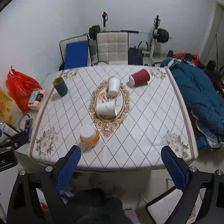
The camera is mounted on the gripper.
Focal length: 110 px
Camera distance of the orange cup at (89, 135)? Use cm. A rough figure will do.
38 centimeters

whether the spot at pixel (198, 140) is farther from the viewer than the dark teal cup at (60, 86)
Yes

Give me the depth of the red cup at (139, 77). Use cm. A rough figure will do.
58 centimeters

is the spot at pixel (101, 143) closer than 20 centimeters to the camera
No

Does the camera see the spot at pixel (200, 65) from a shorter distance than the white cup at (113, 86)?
No

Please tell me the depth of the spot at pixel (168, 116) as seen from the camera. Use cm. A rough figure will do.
50 centimeters

